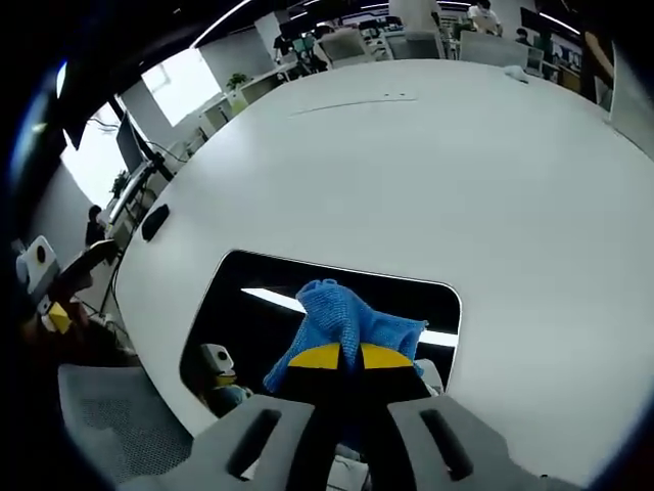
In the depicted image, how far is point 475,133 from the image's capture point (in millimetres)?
222

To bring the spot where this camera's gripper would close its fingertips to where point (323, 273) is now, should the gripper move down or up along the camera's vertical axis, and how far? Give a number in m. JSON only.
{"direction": "up", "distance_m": 0.036}

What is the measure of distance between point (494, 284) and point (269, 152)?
380mm

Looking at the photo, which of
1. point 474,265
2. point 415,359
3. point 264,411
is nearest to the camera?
point 264,411

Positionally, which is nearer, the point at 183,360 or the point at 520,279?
the point at 520,279

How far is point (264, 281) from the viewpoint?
18.1cm

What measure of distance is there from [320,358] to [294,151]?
1.024 feet

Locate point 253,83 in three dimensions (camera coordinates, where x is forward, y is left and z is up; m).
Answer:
(2.683, 1.446, 2.858)

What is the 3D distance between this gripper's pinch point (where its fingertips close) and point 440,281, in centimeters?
7.0

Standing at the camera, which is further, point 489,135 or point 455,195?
point 489,135

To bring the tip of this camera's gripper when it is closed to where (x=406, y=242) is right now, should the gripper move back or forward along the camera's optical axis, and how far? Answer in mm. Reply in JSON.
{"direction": "forward", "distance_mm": 37}

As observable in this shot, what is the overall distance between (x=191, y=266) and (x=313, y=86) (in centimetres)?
74.1

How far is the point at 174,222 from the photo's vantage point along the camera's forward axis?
0.34 metres

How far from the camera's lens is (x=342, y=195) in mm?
218

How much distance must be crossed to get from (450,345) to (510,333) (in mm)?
47

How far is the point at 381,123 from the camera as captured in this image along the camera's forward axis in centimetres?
29.3

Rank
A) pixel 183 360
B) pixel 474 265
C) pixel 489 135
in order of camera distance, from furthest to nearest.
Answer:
pixel 489 135 → pixel 183 360 → pixel 474 265

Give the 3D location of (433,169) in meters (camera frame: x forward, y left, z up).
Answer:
(0.202, -0.102, 0.085)

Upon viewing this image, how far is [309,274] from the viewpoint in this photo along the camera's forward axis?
0.17 meters

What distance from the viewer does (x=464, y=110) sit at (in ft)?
0.87

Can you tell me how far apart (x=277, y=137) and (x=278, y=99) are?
45.1 centimetres

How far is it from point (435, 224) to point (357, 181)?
9.9cm

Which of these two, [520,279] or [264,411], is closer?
[264,411]

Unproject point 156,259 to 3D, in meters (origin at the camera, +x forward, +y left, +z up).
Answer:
(0.297, 0.338, -0.019)

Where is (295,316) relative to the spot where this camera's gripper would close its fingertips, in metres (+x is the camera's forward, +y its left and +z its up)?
(0.026, 0.043, 0.005)

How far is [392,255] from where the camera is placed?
0.533 feet

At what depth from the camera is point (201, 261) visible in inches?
9.30
